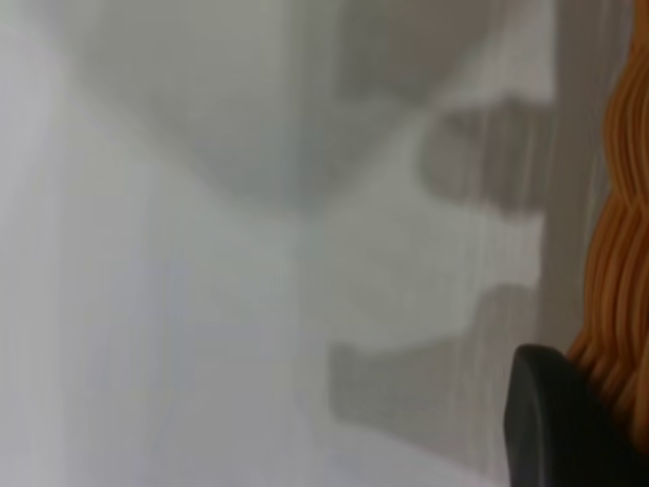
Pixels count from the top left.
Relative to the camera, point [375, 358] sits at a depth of 20.5 centimeters.
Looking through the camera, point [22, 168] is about 23.2 centimeters away.
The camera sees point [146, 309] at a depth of 22.6 centimeters.
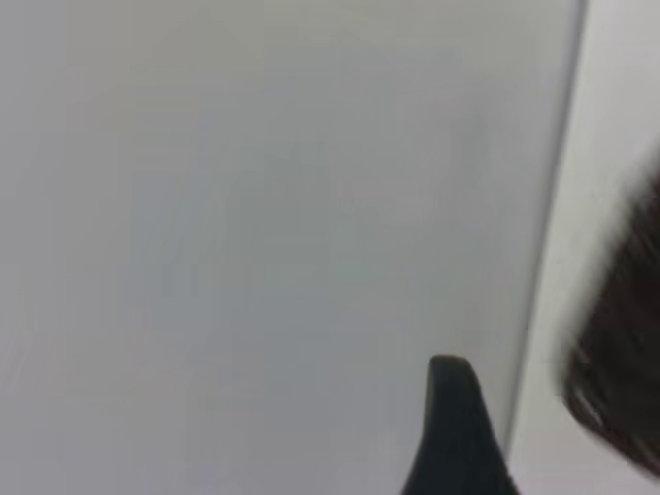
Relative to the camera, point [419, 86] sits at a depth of 56.6 centimeters.
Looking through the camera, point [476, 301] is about 61.6 centimeters away.
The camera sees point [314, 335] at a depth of 54.8 centimeters.
